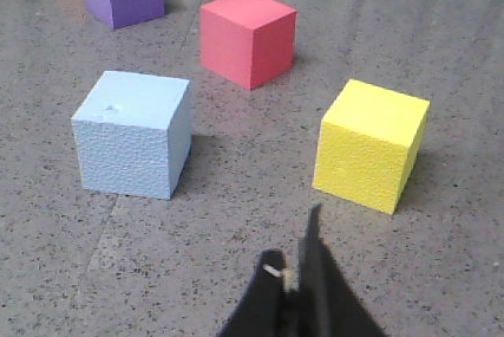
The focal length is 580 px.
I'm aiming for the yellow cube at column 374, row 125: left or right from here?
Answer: Right
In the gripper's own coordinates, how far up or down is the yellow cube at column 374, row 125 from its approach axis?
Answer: Down: 57 mm
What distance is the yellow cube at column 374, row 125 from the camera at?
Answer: Around 377 mm
